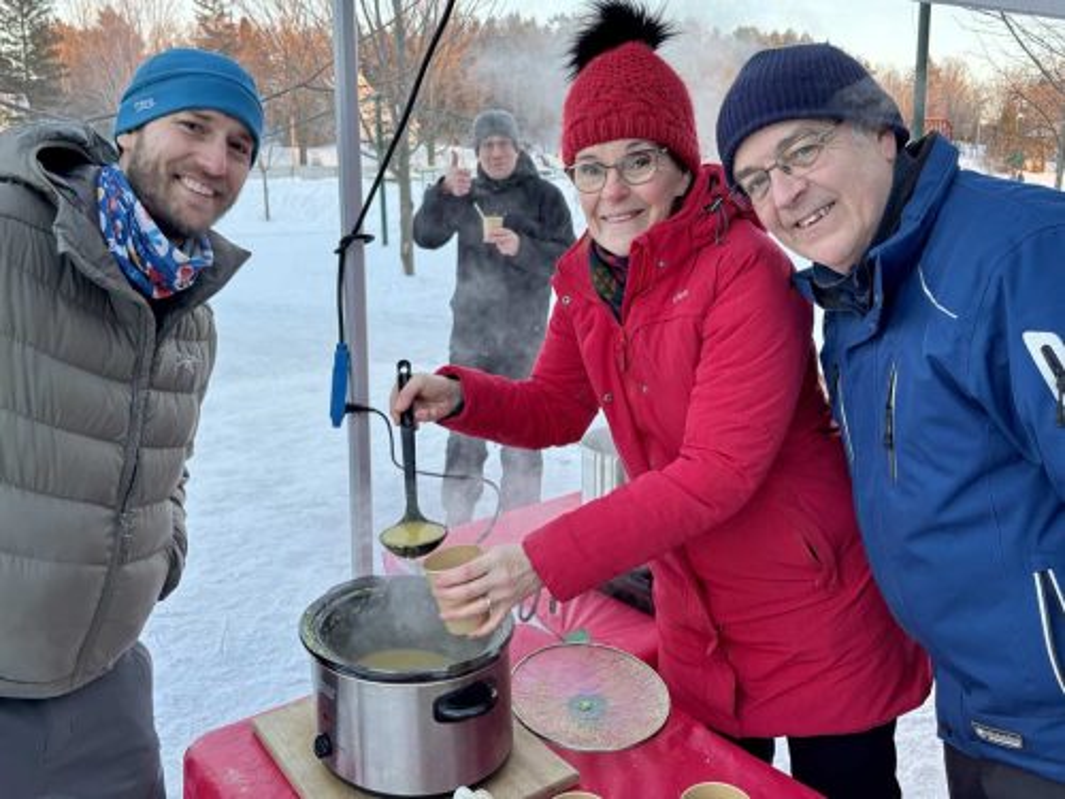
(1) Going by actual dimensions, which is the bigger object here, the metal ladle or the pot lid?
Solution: the metal ladle
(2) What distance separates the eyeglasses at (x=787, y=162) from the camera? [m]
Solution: 1.60 m
